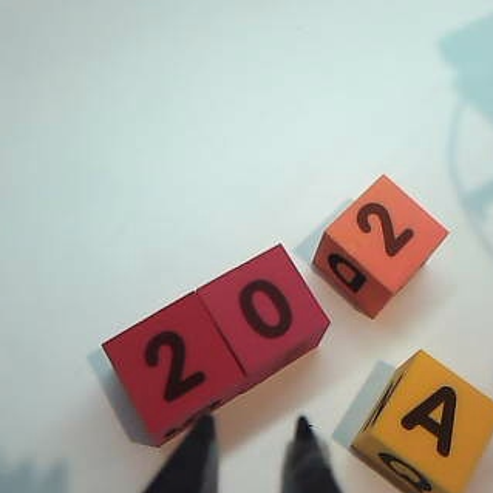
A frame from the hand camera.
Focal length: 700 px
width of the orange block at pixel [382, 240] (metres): 0.071
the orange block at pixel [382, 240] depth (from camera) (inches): 15.0
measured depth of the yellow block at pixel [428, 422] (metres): 0.342
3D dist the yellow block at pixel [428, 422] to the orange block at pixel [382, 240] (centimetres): 9.5
